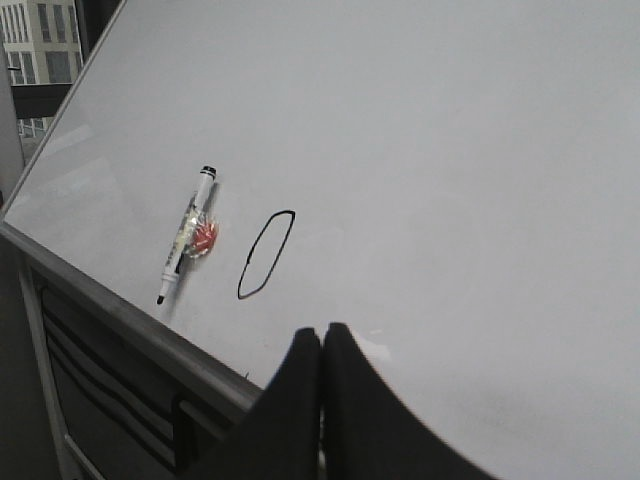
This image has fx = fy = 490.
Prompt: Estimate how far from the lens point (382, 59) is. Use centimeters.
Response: About 41.7 cm.

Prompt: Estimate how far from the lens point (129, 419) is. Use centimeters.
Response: About 63.8 cm.

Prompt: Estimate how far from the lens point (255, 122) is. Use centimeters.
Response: About 48.3 cm.

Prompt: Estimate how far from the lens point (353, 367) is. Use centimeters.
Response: About 9.1 cm.

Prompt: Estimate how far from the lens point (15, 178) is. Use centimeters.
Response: About 79.7 cm.

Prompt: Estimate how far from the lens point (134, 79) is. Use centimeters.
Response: About 66.6 cm.

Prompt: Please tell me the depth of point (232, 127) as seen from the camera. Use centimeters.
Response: It's about 50.2 cm away.

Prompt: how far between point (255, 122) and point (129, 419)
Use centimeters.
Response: About 42.5 cm.

